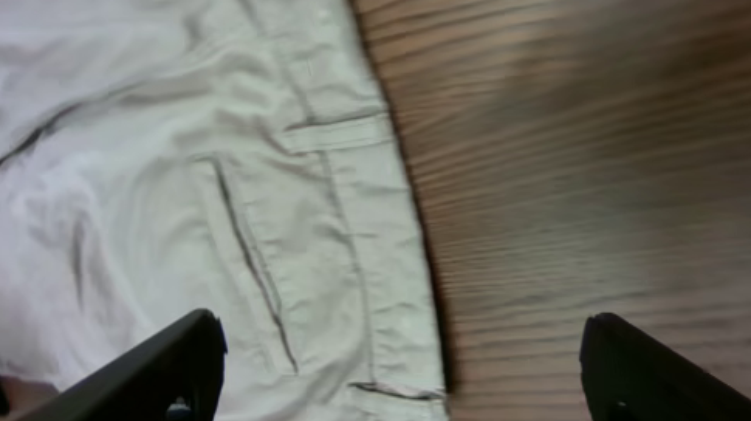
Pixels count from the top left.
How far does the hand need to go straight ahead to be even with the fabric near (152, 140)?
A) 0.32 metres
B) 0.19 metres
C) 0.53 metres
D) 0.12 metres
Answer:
B) 0.19 metres
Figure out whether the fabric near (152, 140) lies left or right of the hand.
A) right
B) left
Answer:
B) left
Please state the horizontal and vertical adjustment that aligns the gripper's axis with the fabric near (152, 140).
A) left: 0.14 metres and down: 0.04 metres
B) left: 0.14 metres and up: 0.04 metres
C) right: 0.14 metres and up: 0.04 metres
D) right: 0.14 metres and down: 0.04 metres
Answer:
A) left: 0.14 metres and down: 0.04 metres
